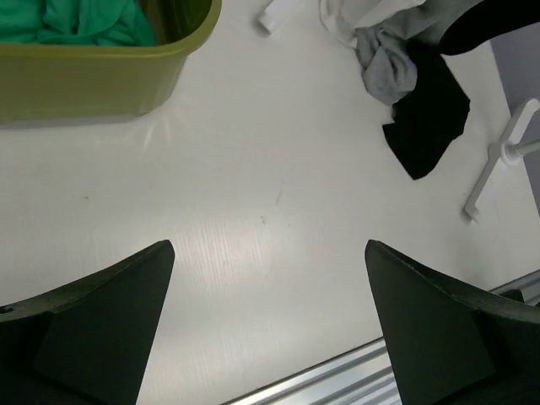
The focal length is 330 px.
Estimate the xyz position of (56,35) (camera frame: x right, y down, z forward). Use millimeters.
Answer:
(-205, -163, 311)

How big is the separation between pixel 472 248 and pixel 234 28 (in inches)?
21.86

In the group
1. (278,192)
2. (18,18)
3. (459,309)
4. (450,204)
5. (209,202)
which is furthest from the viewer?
(450,204)

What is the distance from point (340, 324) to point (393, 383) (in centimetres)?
12.7

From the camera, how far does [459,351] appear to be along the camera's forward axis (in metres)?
0.076

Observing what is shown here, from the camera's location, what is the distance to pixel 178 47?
0.853ft

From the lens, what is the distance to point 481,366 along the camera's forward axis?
6.8 cm

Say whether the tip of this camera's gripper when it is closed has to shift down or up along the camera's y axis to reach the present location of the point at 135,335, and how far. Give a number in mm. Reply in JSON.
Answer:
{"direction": "down", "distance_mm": 25}

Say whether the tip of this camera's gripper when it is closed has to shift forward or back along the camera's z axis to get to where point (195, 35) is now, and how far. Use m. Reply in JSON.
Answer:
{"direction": "forward", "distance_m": 0.118}

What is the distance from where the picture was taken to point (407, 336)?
104 mm

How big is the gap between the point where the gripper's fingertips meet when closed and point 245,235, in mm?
286

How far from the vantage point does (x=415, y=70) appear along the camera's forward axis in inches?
22.22

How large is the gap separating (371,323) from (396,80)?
0.395 m

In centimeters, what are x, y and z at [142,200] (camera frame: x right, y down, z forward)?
(-15.3, -0.9, 38.9)

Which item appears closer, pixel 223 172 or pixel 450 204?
pixel 223 172

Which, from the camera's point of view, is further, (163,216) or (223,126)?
(223,126)

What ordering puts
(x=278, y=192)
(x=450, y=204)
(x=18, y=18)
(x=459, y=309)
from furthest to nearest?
(x=450, y=204) → (x=278, y=192) → (x=18, y=18) → (x=459, y=309)

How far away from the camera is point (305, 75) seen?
51.4cm

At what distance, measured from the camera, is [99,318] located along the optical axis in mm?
87

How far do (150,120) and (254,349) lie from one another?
1.028 ft

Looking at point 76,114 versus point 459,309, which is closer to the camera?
point 459,309

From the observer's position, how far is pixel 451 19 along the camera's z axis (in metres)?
0.465

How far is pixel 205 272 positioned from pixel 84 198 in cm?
16.0

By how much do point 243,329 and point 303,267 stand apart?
0.115m

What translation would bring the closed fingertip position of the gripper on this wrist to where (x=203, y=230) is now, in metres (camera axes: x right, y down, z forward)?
(-0.083, 0.011, 0.263)

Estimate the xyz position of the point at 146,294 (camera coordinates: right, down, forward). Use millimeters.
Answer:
(-45, 31, 118)

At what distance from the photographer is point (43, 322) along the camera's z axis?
2.60 inches
